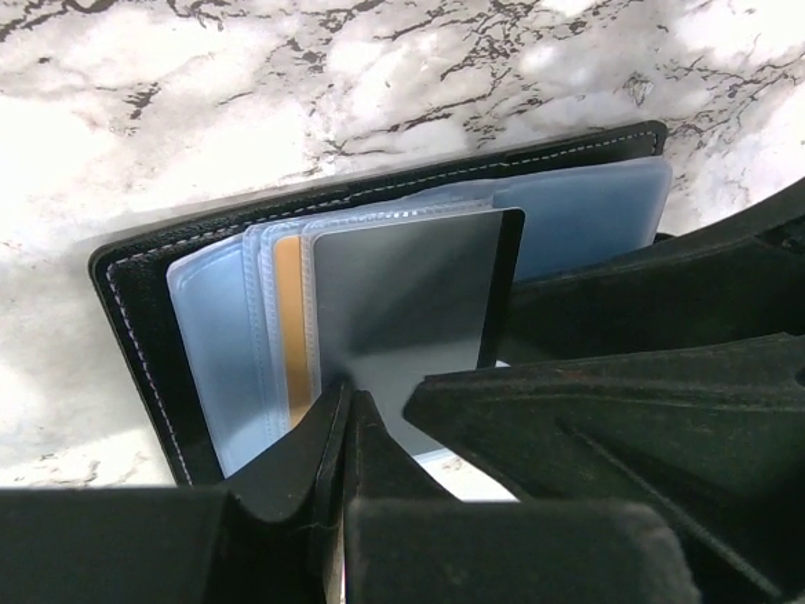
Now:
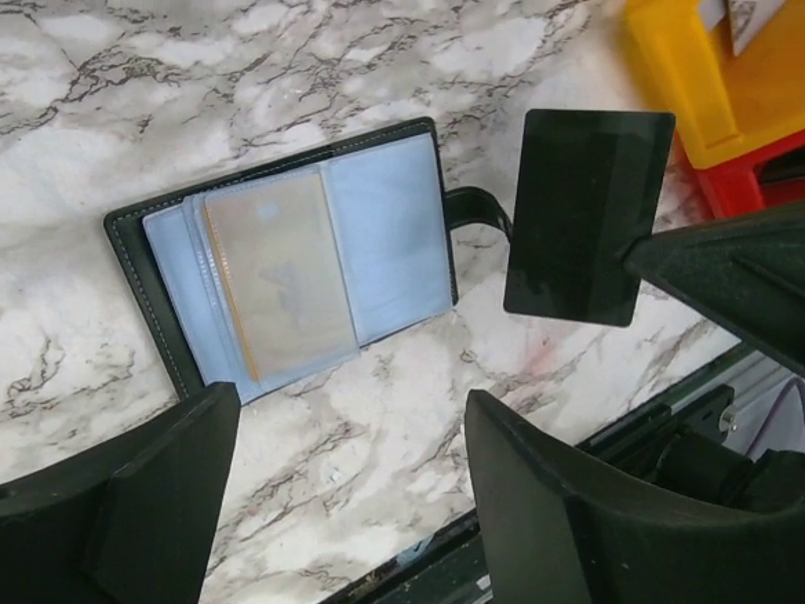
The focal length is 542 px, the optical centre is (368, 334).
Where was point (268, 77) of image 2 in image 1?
[396, 28]
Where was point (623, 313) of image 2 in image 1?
moved
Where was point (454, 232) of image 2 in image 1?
hidden
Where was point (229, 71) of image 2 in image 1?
[326, 7]
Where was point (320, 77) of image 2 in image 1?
[488, 38]
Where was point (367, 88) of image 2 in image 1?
[558, 67]
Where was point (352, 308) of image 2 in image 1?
hidden
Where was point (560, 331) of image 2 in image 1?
hidden
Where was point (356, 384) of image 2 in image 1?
hidden
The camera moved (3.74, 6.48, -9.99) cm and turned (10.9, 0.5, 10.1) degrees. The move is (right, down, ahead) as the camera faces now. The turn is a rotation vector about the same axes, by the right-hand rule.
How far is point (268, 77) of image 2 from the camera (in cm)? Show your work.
In image 1: (396, 28)
Lens distortion: small
Corrected for the turn = (396, 28) rotated by (-10.9, -0.5, -10.1) degrees = (348, 152)
Shift in x = 348 - 268 = 80 px
Pixels from centre = 348 - 368 = -20 px
Depth = (focal length * move right - pixels from centre * move ahead) / shift = (542 * 3.74 - (-20) * (-9.99)) / 80 = (2027.08 - 199.8) / 80 = 1827.28 / 80 = 22.8 cm
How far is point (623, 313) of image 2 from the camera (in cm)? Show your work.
In image 1: it moved, so can't triangulate
Depth by eye: about 22.5 cm
